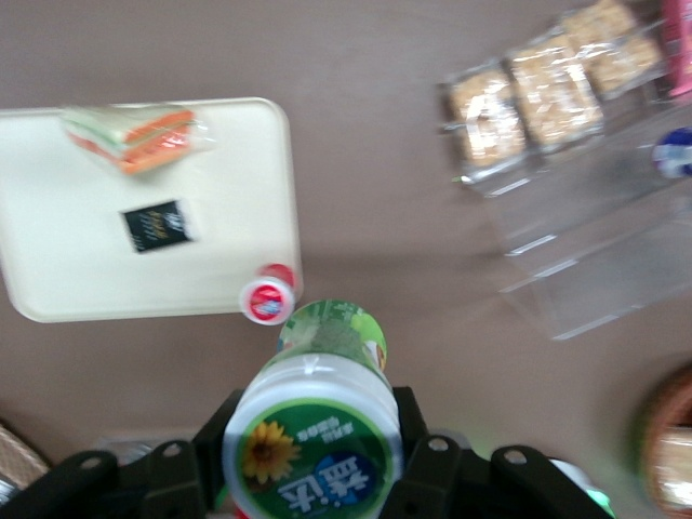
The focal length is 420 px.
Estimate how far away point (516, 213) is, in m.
0.540
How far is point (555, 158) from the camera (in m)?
0.516
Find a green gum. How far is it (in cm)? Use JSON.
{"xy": [313, 428], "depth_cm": 11.5}
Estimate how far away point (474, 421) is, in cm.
61.9
